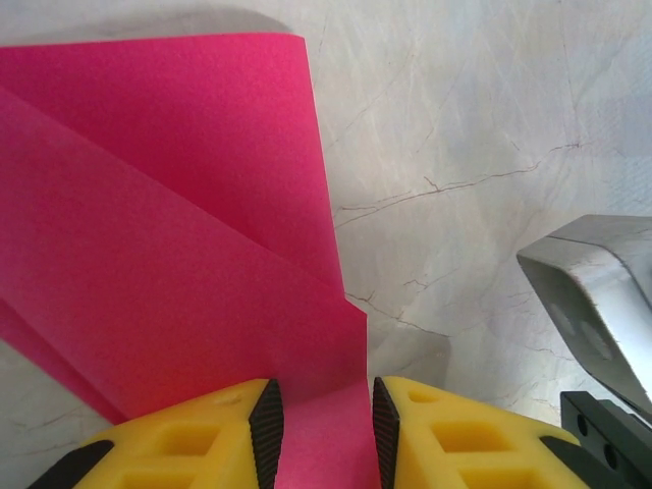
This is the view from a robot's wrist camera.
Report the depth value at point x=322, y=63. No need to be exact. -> About 3 in.
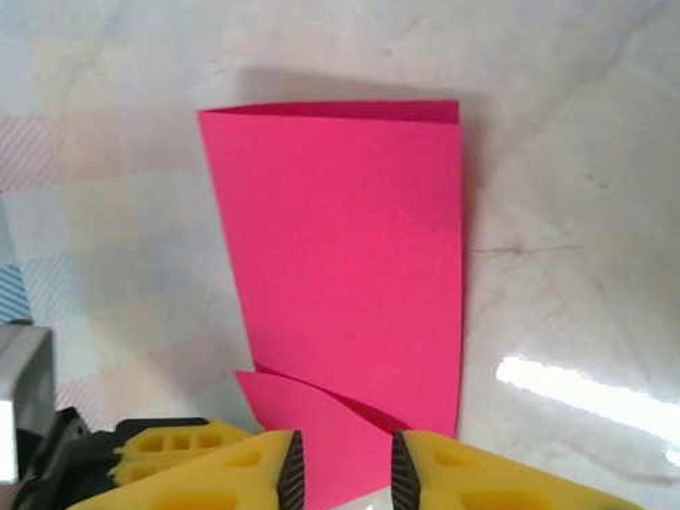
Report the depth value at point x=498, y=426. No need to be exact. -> About 5 in.
